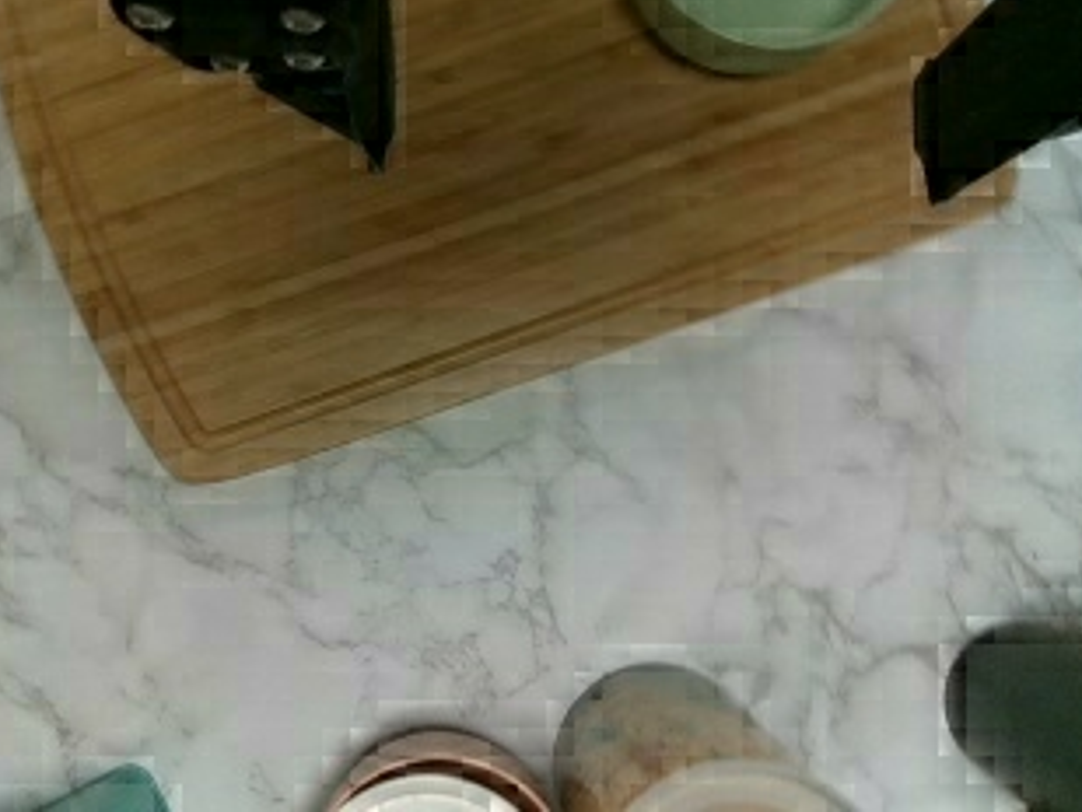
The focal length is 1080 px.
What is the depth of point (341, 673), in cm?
49.3
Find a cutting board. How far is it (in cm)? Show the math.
Position in the image: (467, 236)
Edge pixels: (43, 225), (954, 225)
Size in the image = 954 - 43 = 911 px
Physical size ~ 40.8 cm
Depth = focal length * physical size / size in the image = 1080 * 40.8 / 911 = 48.4 cm
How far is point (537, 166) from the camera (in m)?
0.484
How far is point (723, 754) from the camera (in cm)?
36.0
